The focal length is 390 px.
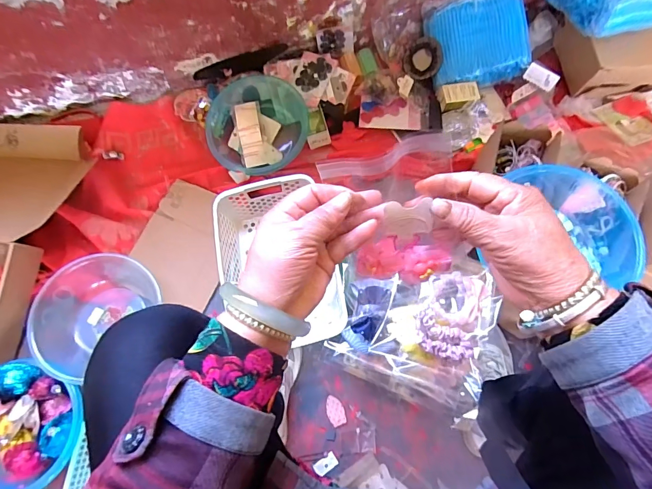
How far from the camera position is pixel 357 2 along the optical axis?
85.8cm

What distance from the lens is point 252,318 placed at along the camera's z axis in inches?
10.70

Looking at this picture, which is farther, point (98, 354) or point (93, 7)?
point (93, 7)

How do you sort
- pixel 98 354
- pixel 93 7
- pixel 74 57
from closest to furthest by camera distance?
pixel 98 354
pixel 93 7
pixel 74 57

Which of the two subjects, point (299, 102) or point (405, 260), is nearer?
point (405, 260)

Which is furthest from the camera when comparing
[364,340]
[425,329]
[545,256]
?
[364,340]

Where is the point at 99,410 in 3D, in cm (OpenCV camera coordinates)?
(-18.7, 13.7, 32.0)

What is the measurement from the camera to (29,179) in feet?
2.938

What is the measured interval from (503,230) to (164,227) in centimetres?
73.9

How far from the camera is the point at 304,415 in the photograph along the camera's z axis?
72.8 centimetres

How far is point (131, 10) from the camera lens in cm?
75.5

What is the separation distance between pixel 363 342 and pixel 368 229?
10.75 inches

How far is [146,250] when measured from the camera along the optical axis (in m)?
0.805

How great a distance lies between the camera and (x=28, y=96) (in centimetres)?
88.8

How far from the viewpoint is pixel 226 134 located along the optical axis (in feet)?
3.038

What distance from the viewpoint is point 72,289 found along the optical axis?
0.772 metres

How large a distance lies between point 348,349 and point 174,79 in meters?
0.784

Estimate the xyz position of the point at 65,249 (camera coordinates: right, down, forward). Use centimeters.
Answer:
(-55.3, 1.0, 82.3)

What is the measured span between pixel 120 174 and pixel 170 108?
0.678 feet

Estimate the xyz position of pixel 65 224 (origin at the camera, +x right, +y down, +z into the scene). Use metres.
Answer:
(-0.554, -0.042, 0.825)

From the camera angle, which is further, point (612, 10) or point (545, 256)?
point (612, 10)

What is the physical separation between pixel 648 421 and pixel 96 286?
851mm

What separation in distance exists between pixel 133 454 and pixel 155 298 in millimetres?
546
